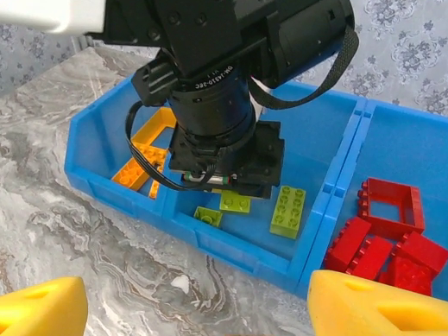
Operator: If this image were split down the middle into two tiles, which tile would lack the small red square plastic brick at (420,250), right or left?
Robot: left
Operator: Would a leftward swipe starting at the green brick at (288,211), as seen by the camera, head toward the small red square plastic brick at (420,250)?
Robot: no
